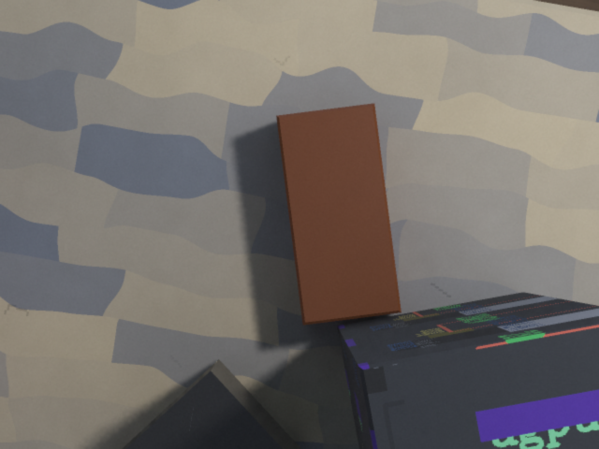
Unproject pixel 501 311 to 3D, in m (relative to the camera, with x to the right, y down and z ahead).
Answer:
(0.055, 0.024, 0.487)

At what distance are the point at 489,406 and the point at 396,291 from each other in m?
0.183

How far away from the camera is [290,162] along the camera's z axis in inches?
21.96

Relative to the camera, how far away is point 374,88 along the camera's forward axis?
1.914ft

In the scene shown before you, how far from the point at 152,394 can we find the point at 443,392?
8.73 inches

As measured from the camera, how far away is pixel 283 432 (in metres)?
0.570

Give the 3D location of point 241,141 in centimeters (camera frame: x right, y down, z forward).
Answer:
(-1.9, -2.7, 58.3)

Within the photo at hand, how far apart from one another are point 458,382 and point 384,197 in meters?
0.187

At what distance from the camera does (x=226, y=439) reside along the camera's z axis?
1.724ft

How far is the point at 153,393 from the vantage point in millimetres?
582

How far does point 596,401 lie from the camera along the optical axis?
1.232ft

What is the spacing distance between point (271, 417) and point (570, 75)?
0.485 feet

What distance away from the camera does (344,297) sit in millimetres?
557

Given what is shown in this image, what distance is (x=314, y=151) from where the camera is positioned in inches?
21.97

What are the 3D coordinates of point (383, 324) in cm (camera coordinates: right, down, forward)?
(2.5, 3.0, 53.7)

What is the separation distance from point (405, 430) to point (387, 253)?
0.609 feet

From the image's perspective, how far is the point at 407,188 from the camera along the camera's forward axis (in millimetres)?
583

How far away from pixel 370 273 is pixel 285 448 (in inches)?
2.44
